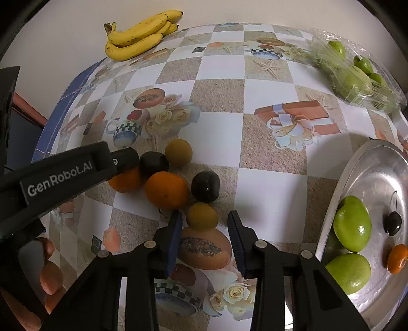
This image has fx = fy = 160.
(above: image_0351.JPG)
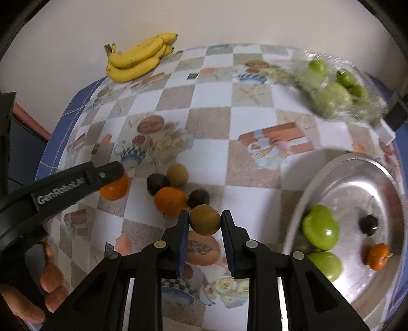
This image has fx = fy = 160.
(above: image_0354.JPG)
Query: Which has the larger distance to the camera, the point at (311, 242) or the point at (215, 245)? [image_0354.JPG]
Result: The point at (215, 245).
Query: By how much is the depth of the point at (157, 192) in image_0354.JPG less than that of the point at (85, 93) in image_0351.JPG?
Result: 10.0 cm.
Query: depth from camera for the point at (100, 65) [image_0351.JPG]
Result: Approximately 33.0 cm.
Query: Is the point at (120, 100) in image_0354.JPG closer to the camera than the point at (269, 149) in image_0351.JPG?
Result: No.
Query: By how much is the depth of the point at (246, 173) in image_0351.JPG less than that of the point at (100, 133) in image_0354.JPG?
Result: 13.7 cm.
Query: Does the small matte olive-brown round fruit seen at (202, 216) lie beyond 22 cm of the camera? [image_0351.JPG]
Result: No.
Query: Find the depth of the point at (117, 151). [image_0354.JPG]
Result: Approximately 23.8 cm.
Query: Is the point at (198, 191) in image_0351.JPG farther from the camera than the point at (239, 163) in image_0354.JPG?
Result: No.
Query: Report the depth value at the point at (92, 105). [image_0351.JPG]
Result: Approximately 23.8 cm.
